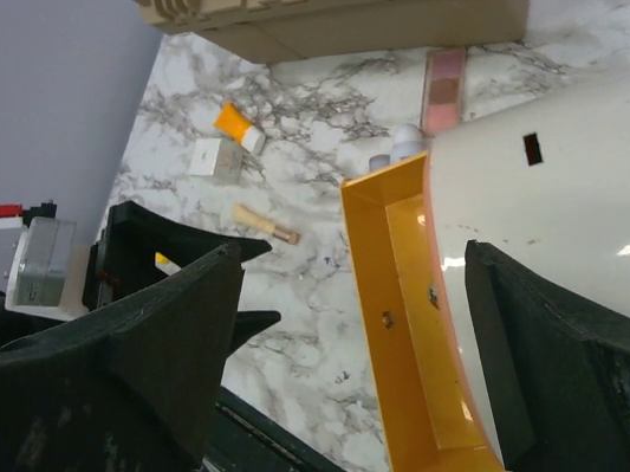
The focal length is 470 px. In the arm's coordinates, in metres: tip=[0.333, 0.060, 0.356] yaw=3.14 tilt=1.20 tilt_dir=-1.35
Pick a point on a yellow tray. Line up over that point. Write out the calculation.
Yellow tray: at (432, 433)
Going straight down, the gripper lands at: (455, 273)
Error right in the image ≈ -0.085 m
Error up in the image ≈ -0.109 m
Image right, in the arm's axes = (cos(yaw), sin(yaw)) = (cos(3.14), sin(3.14)) = (-1.000, 0.002)
Image up, in the arm's axes = (-sin(yaw), cos(yaw)) = (-0.002, -1.000)
Move = error right × image right + error up × image up = -0.085 × (-1.000, 0.002) + (-0.109) × (-0.002, -1.000) = (0.085, 0.109) m
Goal = tip + move = (0.333, 0.060) + (0.085, 0.109) = (0.418, 0.169) m
Length of the move = √(0.085² + 0.109²) = 0.138 m
Lined up before the move (within 0.02 m)? 0.138 ≥ 0.02, so no
